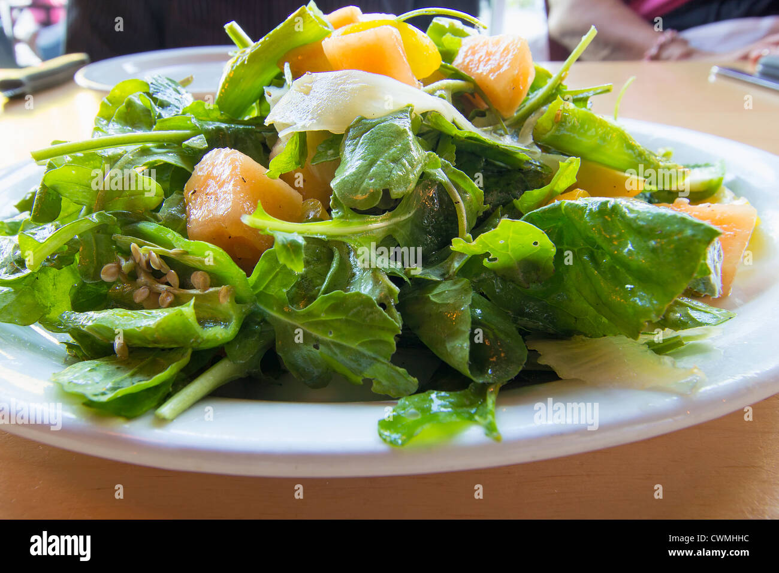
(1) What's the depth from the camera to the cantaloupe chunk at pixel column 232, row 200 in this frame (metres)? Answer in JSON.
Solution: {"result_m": 0.227}
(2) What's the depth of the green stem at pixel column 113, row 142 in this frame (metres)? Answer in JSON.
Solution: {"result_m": 0.251}
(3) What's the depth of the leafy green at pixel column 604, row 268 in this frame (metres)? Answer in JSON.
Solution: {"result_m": 0.210}
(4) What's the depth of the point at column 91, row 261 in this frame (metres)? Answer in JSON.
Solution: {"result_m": 0.230}
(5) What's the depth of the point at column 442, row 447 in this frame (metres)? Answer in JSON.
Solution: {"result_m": 0.176}
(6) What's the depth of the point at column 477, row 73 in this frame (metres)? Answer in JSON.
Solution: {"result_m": 0.266}
